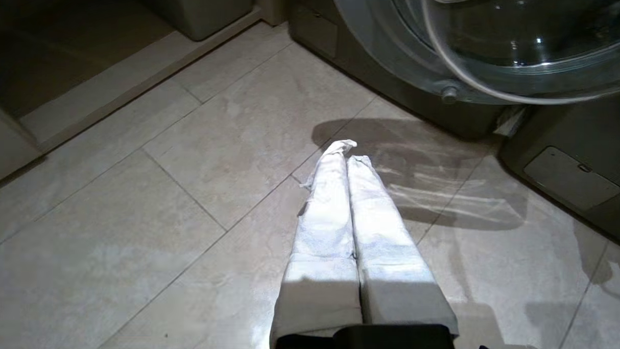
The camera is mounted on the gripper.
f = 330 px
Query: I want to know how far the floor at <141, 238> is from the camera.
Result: 72.7 cm.
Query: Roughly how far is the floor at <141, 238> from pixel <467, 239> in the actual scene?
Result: 71.9 cm.
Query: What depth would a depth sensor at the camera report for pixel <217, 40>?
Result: 100.0 cm.
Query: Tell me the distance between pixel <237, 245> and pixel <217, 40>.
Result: 62.9 cm.
